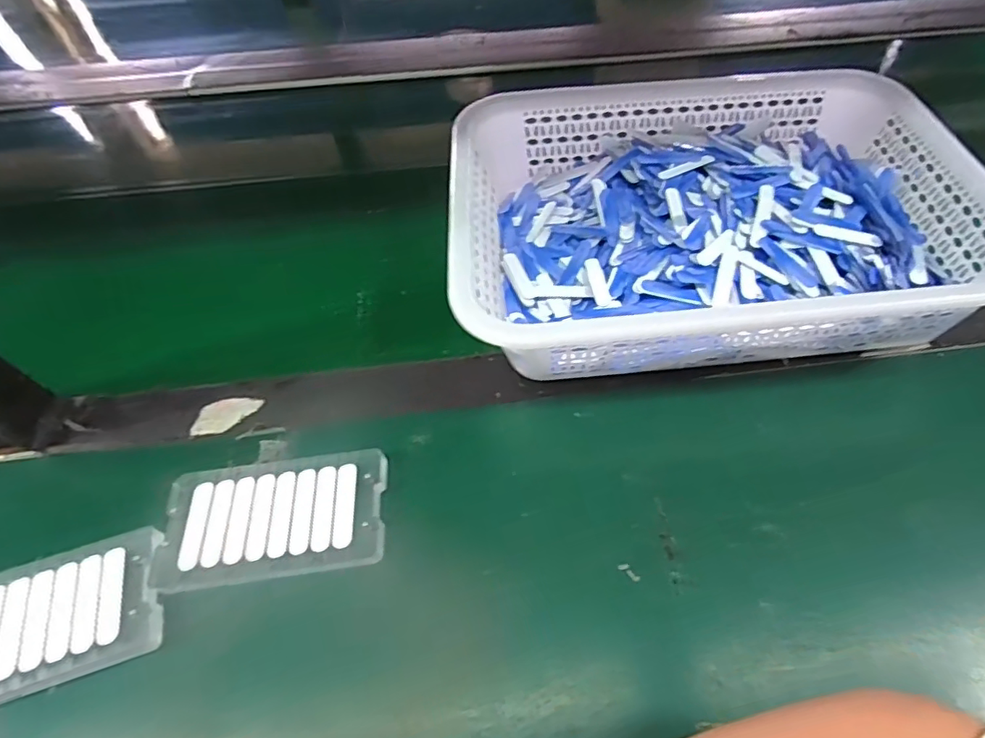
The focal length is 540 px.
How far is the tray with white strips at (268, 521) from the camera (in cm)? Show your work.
Edge pixels: (155, 559), (384, 526)
True size: about 13.4 cm
Size in pixels = sqrt((384 - 155)^2 + (559 - 526)^2) = 231 px
Distance = focal length * true size / size in pixels = 540 * 13.4 / 231 = 31.3 cm
